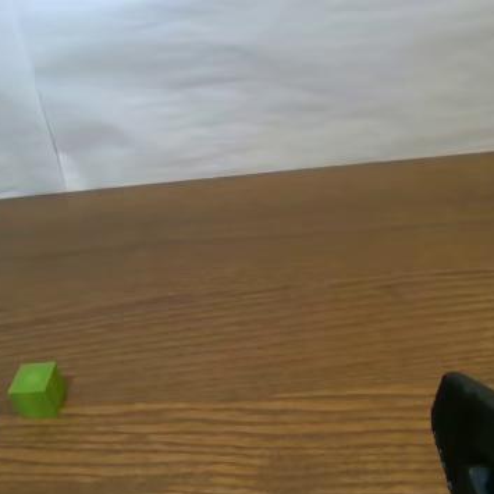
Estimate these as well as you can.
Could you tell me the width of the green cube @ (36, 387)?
39 mm.
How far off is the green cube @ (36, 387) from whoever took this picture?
315 mm.
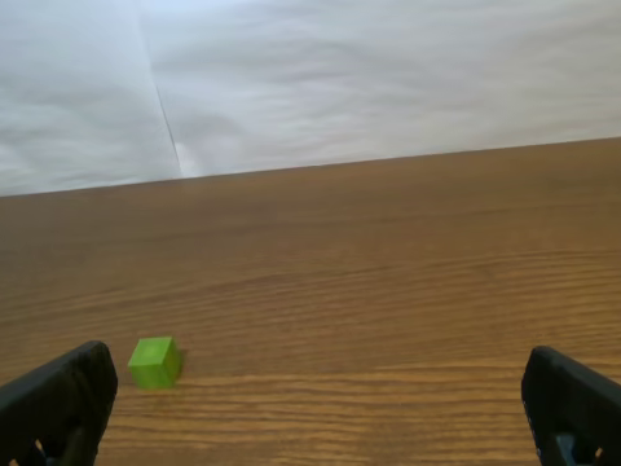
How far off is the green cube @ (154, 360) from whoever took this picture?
315 mm.
